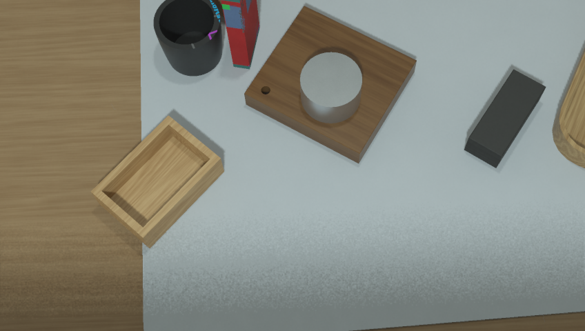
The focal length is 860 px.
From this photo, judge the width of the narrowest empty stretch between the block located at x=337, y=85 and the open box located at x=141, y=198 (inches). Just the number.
2.4
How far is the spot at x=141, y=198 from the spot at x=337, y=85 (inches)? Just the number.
7.5
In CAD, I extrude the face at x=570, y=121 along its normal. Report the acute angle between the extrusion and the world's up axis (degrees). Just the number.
0
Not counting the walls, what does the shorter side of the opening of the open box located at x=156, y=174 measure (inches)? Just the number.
1.9
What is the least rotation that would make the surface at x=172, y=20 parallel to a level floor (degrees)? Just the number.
87
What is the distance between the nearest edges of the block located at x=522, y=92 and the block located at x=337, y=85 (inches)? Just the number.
2.9
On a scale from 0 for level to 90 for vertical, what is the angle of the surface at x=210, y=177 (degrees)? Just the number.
90
